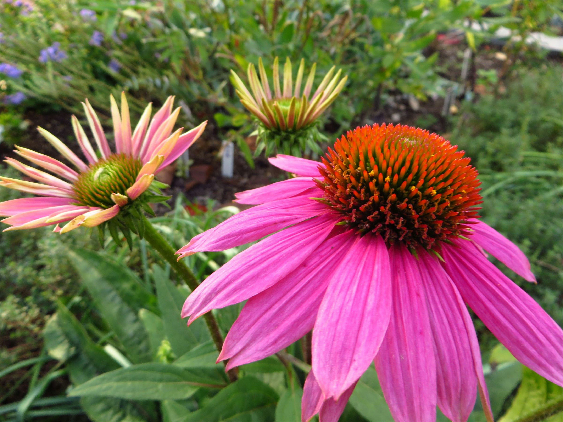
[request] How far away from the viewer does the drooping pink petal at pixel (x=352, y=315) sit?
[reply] ~0.105 m
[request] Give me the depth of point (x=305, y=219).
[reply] ~0.129 m
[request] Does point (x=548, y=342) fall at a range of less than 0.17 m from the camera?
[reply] Yes
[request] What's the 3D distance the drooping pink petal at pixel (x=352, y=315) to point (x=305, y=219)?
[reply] ~0.032 m
